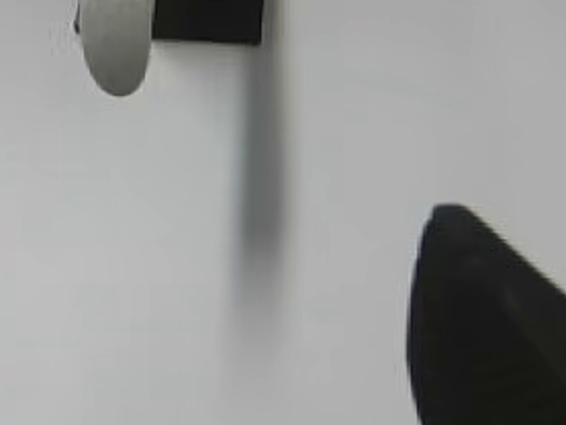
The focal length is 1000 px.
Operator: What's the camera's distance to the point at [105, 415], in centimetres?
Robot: I'd estimate 34.9 cm.
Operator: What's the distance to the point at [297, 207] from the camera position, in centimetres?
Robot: Roughly 38.0 cm.
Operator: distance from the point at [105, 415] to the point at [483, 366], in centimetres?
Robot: Roughly 26.6 cm in a straight line.
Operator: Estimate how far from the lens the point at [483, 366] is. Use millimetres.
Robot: 101 mm from the camera.
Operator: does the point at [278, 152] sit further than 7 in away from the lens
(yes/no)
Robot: yes
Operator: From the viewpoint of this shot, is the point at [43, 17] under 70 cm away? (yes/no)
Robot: yes
